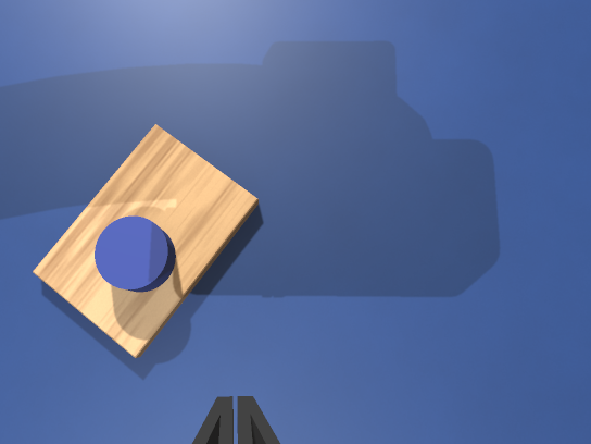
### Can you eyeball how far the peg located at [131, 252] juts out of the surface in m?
0.017 metres

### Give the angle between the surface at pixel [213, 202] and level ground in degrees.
0°

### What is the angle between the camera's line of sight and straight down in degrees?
11°

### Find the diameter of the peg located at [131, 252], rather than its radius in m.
0.029 metres

